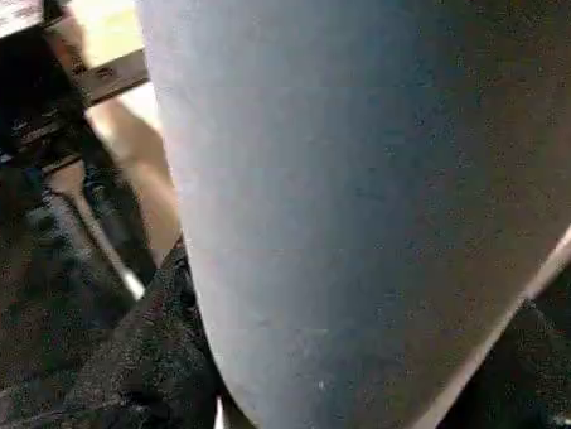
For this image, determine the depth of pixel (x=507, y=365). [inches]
3.0 in.
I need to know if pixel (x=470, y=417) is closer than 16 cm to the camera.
Yes.
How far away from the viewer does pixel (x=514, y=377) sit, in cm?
7.4 cm.
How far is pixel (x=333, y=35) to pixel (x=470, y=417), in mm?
69 mm.
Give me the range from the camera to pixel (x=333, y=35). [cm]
3.7 cm.
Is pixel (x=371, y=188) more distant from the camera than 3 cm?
Yes.
